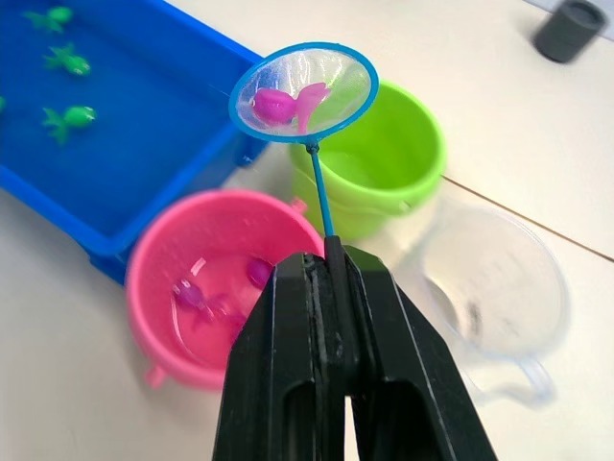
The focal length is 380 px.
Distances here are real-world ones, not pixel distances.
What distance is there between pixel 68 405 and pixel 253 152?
0.667 ft

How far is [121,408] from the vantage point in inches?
8.47

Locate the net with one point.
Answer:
(304, 93)

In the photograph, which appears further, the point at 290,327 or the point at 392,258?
the point at 392,258

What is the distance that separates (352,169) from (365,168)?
0.011 m

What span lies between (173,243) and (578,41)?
510mm

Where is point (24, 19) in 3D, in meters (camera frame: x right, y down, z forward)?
(-0.249, -0.183, 0.329)

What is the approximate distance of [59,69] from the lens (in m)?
0.313

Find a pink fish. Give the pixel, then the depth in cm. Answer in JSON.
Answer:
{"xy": [287, 104], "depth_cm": 19.1}

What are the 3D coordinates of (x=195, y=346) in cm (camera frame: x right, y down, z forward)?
(-6.8, 7.2, 22.8)

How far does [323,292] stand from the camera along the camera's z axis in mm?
73

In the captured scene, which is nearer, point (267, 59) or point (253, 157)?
point (267, 59)

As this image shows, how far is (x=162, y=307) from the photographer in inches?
8.41

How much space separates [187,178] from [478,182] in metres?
0.254

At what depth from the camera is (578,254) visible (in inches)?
12.74

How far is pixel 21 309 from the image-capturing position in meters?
0.230

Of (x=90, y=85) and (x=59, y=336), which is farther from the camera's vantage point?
(x=90, y=85)

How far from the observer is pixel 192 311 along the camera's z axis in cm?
23.5

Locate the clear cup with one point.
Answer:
(498, 298)

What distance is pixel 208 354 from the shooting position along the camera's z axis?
0.228 metres
